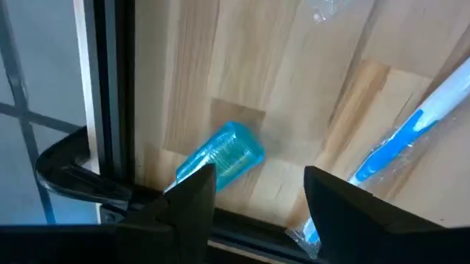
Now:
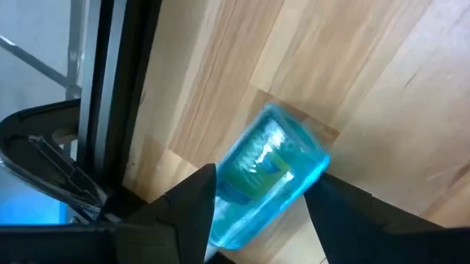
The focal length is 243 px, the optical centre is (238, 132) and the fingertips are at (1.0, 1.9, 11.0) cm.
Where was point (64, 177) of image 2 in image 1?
[93, 187]
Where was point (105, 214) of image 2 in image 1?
[131, 205]
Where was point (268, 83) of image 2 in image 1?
[217, 93]
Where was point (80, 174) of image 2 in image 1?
[107, 182]
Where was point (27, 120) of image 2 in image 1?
[52, 155]
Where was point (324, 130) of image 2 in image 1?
[256, 114]
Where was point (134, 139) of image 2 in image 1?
[136, 148]
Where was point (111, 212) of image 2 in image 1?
[135, 203]
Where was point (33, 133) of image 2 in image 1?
[62, 164]
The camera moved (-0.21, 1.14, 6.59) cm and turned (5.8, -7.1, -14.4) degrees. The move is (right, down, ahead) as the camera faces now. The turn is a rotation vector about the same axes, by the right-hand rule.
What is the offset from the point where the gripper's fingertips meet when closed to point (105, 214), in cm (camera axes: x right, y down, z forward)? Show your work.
Same point in image 1: (131, 205)
Lens distortion: small
With the camera's turn undone = (131, 205) rotated by (-5.8, 7.1, 14.4) degrees = (145, 203)
Shift in x = 145 - 105 = 40 px
Pixels from centre = 145 - 238 = -93 px
Depth = (focal length × move right - pixels from centre × move ahead) / shift = (243 × (-0.21) - (-93) × 6.59) / 40 = (-51.03 - (-612.87)) / 40 = 561.84 / 40 = 14.0 cm
Right of the camera = (x - centre x) × depth / focal length = (105 - 238) × 14.0 / 243 = -7.7 cm
Down from the camera = (y - centre y) × depth / focal length = (214 - 132) × 14.0 / 243 = 4.7 cm
From the fingertips = (right, down, depth) - fingertips = (-7.7, 4.7, 14.0) - (1.0, 1.9, 11.0) = (-8.7, 2.8, 3.0) cm
Between the fingers? no
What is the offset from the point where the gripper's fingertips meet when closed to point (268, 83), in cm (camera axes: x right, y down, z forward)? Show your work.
Same point in image 1: (217, 93)
Lens distortion: small
With the camera's turn undone = (217, 93) rotated by (-5.8, 7.1, 14.4) degrees = (254, 118)
Shift in y = 118 - 83 = 35 px
Pixels from centre = 118 - 132 = -14 px
Depth = (focal length × move down - pixels from centre × move ahead) / shift = (243 × 1.14 - (-14) × 6.59) / 35 = (277.02 - (-92.26)) / 35 = 369.28 / 35 = 10.6 cm
Right of the camera = (x - centre x) × depth / focal length = (268 - 238) × 10.6 / 243 = 1.3 cm
Down from the camera = (y - centre y) × depth / focal length = (83 - 132) × 10.6 / 243 = -2.1 cm
From the fingertips = (right, down, depth) - fingertips = (1.3, -2.1, 10.6) - (1.0, 1.9, 11.0) = (0.3, -4.0, -0.4) cm
Between the fingers? no
